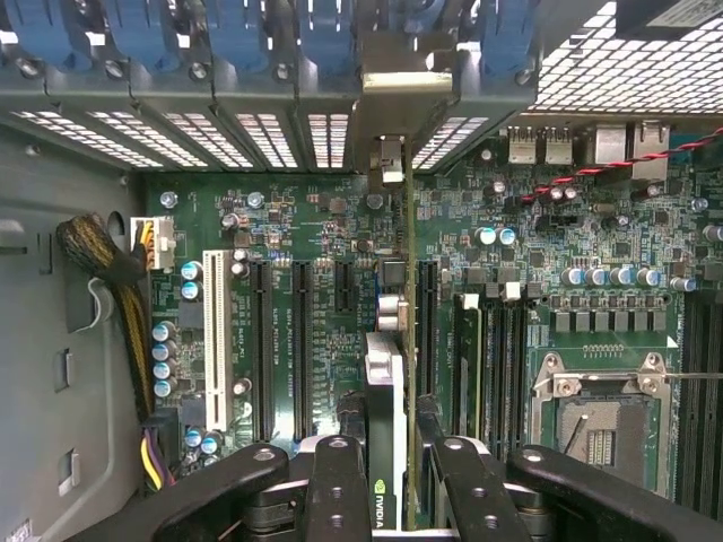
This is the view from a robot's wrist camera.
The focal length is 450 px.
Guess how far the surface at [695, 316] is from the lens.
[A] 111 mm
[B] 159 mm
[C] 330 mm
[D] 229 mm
D
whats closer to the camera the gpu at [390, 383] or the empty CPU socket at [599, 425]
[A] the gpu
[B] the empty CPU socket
A
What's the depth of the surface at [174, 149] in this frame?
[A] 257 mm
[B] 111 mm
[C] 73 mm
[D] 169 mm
D
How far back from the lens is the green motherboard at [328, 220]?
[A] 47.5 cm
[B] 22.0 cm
B
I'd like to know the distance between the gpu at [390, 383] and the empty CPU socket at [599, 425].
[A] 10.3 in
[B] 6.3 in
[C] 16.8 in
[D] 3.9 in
B
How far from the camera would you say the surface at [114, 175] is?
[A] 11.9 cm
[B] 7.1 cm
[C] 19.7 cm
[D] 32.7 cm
C
